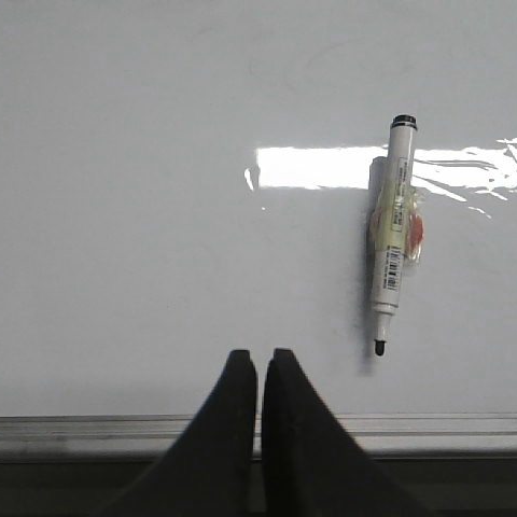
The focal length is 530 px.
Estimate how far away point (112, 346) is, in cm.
28.0
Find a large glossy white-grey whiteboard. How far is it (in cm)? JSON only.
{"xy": [102, 247], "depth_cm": 29.4}
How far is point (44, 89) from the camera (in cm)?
31.7
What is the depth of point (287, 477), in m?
0.073
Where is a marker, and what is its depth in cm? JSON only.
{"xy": [392, 209], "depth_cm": 28.6}
